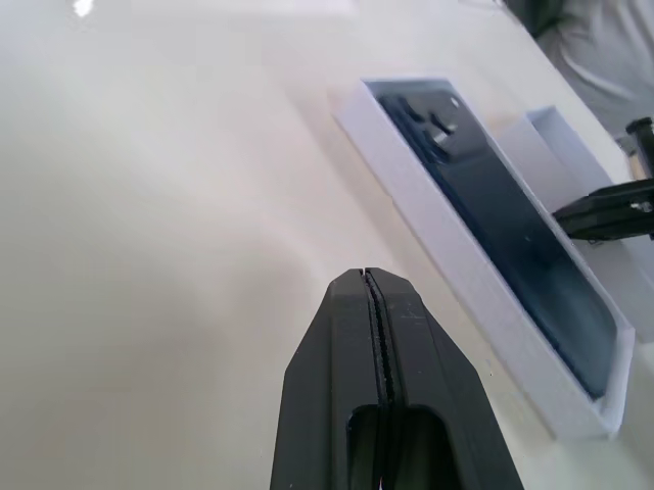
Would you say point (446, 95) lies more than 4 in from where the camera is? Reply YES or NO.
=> YES
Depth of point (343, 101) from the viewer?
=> Roughly 0.201 m
